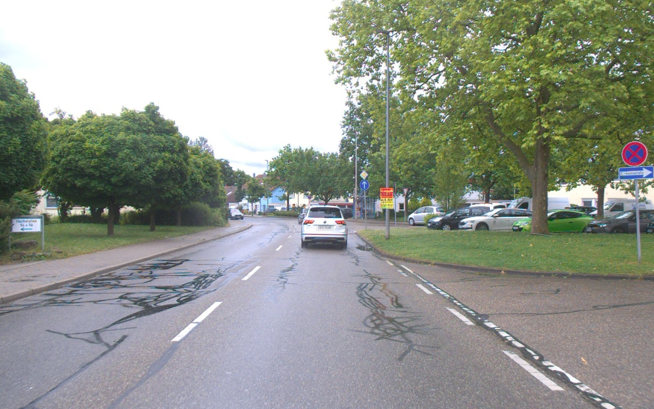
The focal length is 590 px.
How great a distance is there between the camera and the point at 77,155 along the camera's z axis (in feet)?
80.3

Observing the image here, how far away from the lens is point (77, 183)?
2474 centimetres

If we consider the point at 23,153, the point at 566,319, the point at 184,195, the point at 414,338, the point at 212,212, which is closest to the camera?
the point at 414,338

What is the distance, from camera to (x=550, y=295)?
1103 cm

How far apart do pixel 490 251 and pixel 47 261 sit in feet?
41.7

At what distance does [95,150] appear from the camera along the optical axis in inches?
965

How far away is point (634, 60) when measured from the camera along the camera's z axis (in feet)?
53.6

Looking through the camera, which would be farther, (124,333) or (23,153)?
(23,153)

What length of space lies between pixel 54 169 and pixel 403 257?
51.2 ft

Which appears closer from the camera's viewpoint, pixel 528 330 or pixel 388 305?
pixel 528 330

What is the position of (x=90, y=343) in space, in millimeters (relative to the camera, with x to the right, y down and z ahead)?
(-2854, 1592, 7160)

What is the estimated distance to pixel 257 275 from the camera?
1381 cm

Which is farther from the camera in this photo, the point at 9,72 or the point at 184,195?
the point at 184,195

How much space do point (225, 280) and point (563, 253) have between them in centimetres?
908

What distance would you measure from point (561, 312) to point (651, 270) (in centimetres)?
625

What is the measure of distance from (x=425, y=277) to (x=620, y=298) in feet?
14.6

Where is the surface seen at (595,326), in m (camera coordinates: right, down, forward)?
(3.69, 1.59, 8.07)

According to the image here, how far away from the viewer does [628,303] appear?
1019cm

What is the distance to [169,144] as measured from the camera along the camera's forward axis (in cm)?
2659

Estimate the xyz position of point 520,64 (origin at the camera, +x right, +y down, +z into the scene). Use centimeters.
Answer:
(522, -360, 1584)

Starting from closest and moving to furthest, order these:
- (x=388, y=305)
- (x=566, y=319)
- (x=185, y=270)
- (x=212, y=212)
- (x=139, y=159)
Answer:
(x=566, y=319) < (x=388, y=305) < (x=185, y=270) < (x=139, y=159) < (x=212, y=212)

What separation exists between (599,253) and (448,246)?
5.31m

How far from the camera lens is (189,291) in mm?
11362
